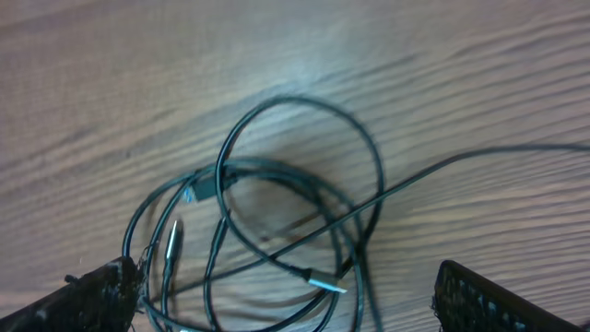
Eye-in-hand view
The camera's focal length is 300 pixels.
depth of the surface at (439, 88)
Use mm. Maybe 230 millimeters.
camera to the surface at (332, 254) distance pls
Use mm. Its depth is about 243 millimeters.
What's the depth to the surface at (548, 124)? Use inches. Estimated at 9.0 inches.
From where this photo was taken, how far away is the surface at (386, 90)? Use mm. 232 millimeters or so.
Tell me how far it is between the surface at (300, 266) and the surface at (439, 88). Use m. I'd say 0.179 meters.
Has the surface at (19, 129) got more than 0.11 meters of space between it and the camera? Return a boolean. true
